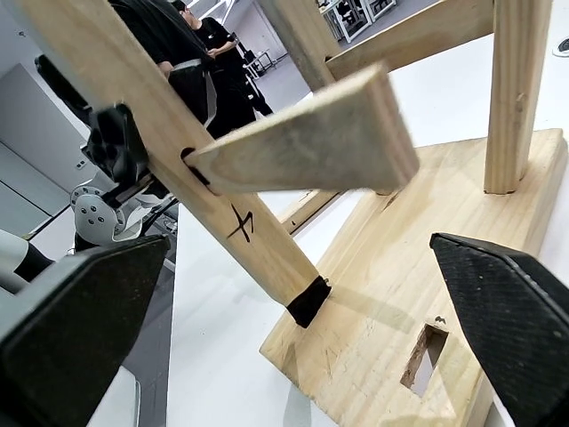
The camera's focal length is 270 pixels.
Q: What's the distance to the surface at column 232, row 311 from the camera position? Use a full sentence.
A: The z-distance from the camera to the surface at column 232, row 311 is 31.9 cm.
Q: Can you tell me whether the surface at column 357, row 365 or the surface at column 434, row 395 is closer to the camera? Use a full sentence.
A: The surface at column 357, row 365 and the surface at column 434, row 395 differ in depth, and the closer of them is the surface at column 434, row 395.
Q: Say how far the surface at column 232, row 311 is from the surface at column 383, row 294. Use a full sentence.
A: As the crow flies, the surface at column 232, row 311 to the surface at column 383, row 294 is 19.9 cm.
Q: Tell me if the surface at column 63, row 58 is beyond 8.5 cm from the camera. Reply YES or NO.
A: YES.
